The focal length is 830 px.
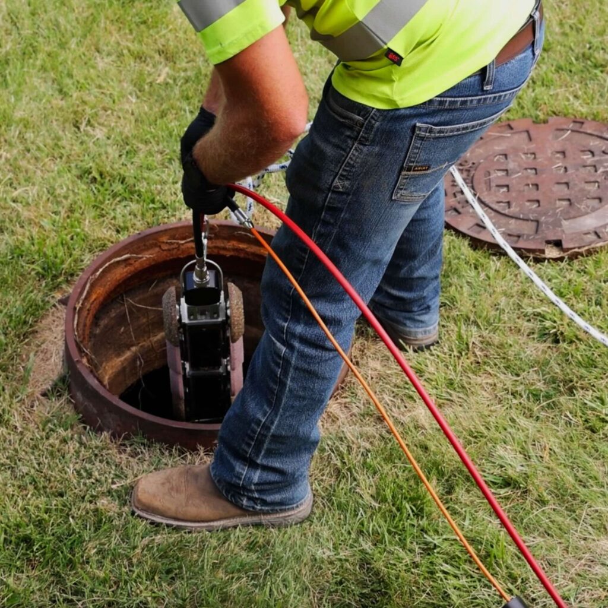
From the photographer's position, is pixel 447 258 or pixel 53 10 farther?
pixel 53 10

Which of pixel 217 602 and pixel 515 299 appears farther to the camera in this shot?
pixel 515 299

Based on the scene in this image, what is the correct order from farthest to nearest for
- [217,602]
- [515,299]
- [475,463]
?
[515,299] > [475,463] > [217,602]

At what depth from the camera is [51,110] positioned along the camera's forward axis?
12.1 ft

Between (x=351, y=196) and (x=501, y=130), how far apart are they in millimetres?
2135

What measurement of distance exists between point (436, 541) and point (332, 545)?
0.94 feet

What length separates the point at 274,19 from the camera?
1.46 metres

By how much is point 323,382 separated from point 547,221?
164 cm

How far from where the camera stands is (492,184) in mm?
3510

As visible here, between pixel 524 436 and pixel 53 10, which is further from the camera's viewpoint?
pixel 53 10

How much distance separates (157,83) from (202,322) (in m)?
1.86

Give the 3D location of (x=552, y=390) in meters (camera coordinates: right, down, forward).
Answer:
(0.82, 0.29, 2.75)

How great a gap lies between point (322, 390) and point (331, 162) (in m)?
0.61

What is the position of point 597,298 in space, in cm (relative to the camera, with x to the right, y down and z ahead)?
(108, -2, 305)

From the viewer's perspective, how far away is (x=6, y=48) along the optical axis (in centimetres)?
397

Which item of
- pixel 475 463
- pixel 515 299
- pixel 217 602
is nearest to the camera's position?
pixel 217 602

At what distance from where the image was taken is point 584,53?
415 cm

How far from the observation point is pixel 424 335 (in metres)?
2.88

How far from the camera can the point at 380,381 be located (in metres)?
2.79

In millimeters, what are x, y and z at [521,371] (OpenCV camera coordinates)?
(737, 228, 2816)

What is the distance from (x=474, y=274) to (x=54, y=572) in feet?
5.88

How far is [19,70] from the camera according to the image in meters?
3.85

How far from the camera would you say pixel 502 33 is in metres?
1.76
